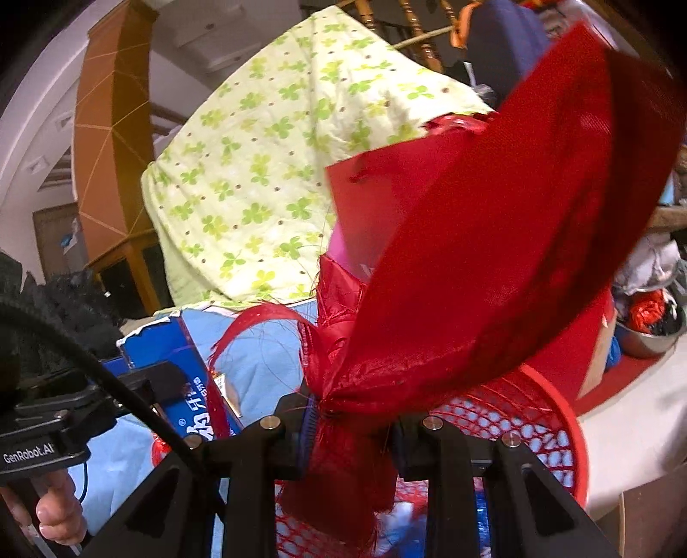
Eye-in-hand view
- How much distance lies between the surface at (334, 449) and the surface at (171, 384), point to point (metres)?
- 0.082 m
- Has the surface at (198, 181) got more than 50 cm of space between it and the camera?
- yes
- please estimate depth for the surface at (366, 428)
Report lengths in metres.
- 0.090 m
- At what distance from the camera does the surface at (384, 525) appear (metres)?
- 0.170 m
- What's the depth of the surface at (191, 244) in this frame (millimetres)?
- 954 mm
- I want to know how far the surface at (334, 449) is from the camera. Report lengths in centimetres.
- 9.2 cm
